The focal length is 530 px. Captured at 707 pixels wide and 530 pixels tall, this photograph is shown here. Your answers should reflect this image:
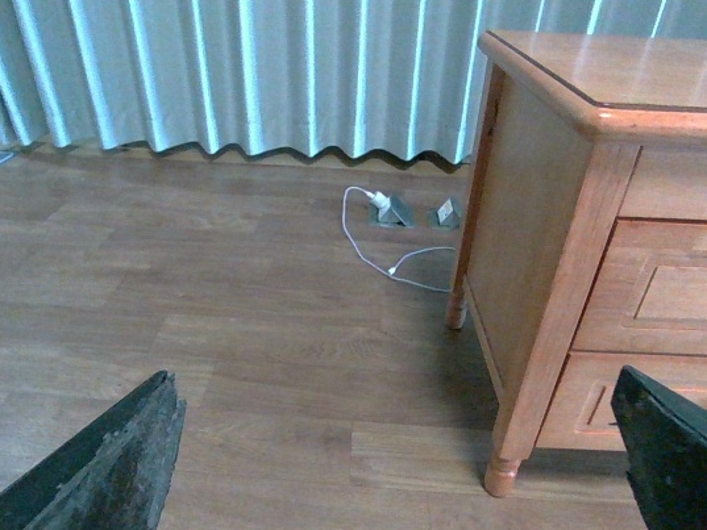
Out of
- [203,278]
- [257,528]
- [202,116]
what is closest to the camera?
[257,528]

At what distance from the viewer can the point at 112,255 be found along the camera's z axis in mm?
1185

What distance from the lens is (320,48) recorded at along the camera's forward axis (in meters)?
1.542

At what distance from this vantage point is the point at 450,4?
152.0cm

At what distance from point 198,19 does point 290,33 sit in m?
0.258

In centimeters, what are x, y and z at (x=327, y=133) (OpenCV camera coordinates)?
(-8.5, -42.0, 170.1)

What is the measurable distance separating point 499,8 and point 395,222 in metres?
0.697

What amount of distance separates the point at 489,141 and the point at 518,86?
0.137m

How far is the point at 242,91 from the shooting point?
158.6 centimetres

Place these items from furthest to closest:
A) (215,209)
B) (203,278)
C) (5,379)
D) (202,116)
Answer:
1. (202,116)
2. (215,209)
3. (203,278)
4. (5,379)

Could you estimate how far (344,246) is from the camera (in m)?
1.269

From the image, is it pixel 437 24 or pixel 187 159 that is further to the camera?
pixel 187 159

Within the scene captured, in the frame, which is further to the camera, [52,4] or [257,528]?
[52,4]

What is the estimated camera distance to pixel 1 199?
141.2cm

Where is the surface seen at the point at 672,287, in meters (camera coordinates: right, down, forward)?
(0.298, 0.021, 0.496)

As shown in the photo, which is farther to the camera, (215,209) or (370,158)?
(370,158)

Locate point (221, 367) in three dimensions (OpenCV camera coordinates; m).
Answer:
(-0.226, 0.177, 0.890)

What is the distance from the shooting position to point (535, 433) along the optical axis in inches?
23.84

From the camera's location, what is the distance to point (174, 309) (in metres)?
1.022

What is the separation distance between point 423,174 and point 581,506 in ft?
3.865

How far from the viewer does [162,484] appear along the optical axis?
8.9cm

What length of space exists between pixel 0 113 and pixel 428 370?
5.275ft

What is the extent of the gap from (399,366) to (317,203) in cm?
68.1
